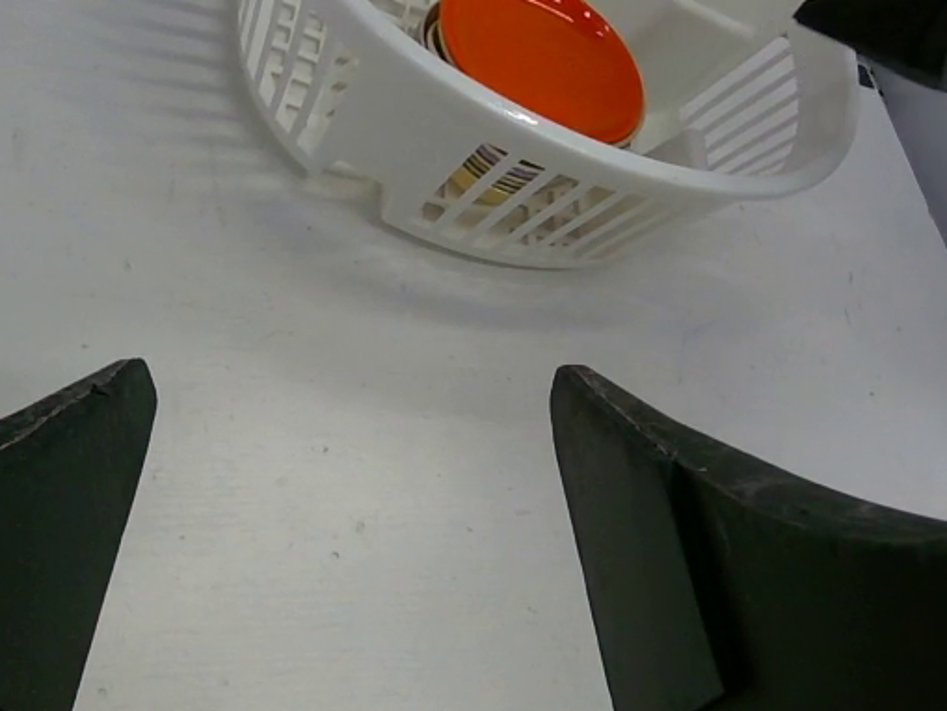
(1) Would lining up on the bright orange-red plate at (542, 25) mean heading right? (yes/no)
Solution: yes
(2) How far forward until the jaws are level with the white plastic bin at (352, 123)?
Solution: 24.0 centimetres
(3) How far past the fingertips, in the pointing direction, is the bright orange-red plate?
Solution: 37.2 centimetres
